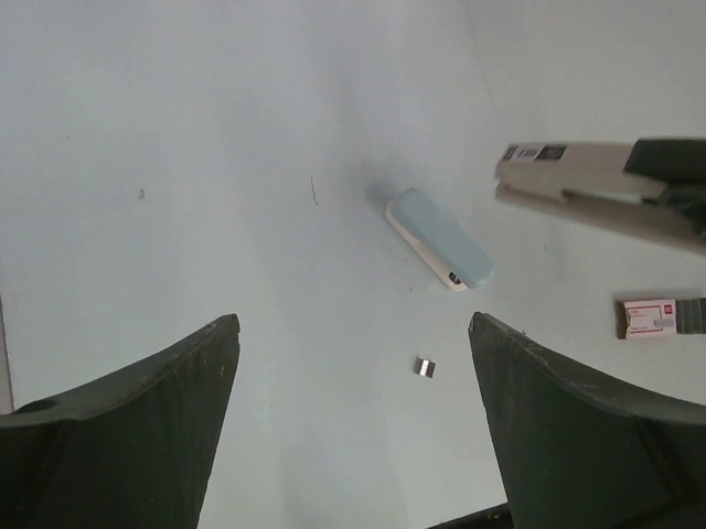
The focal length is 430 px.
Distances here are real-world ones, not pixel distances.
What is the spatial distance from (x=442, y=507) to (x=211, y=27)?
467mm

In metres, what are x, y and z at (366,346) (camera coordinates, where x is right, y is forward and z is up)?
(0.009, 0.378, -0.069)

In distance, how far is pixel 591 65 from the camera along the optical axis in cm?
46.0

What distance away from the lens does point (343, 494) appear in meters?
0.365

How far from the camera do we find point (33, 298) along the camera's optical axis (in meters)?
0.313

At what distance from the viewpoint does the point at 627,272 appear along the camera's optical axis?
0.458 m

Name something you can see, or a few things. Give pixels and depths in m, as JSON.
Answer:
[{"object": "stapler", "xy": [579, 185], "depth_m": 0.261}, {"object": "box", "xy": [649, 317], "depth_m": 0.449}]

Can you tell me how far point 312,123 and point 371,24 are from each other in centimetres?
11.4

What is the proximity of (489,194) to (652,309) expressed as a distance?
8.64 inches

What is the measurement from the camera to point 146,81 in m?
0.343

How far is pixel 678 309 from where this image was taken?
46.7 cm

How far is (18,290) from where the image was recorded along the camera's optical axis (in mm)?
311

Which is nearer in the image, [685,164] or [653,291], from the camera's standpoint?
[685,164]

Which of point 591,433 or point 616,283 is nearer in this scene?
point 591,433

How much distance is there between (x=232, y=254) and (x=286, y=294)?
55mm

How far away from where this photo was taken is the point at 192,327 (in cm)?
34.1

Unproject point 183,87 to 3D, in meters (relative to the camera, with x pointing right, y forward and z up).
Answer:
(-0.142, 0.350, 0.148)

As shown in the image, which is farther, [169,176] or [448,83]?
[448,83]
